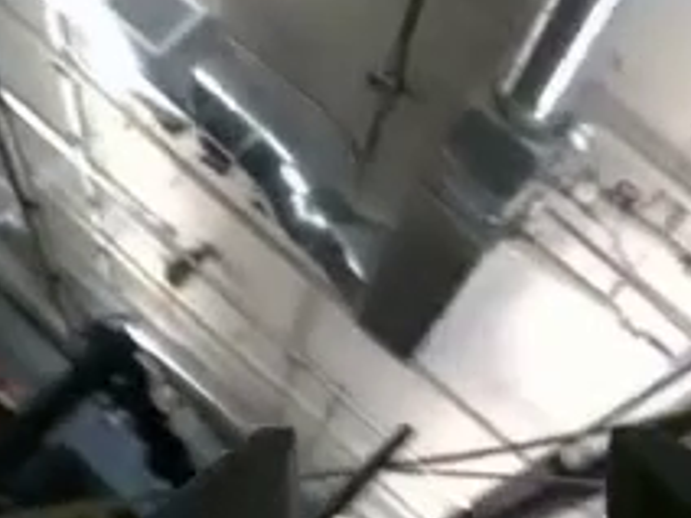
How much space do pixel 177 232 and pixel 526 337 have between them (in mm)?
1855

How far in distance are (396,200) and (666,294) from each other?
1048 millimetres

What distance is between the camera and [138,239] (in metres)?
5.07

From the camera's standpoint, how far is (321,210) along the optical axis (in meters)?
4.03

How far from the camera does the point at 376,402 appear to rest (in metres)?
4.84

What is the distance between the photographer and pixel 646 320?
3223 millimetres

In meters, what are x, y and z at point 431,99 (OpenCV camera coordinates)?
(0.261, -0.480, 3.198)

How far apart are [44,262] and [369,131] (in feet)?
8.35

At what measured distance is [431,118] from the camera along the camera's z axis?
3.27 m

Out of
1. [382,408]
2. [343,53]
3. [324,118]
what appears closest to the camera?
[343,53]

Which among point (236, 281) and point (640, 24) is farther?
point (236, 281)

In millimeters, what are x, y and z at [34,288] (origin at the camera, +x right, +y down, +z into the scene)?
(-1567, 150, 5343)

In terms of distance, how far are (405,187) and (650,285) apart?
0.94 meters

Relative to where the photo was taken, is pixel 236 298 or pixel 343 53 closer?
pixel 343 53

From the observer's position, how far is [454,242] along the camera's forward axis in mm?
3516

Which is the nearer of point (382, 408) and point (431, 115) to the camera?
point (431, 115)

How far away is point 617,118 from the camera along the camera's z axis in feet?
8.85

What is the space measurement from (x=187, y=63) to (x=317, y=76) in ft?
1.86

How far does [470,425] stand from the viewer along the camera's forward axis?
14.417 feet

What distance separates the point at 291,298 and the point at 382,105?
4.905ft

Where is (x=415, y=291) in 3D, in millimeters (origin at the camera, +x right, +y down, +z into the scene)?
(258, 121, 3877)

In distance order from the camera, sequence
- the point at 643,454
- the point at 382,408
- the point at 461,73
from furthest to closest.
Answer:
1. the point at 382,408
2. the point at 461,73
3. the point at 643,454

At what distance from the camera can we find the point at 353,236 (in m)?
4.01
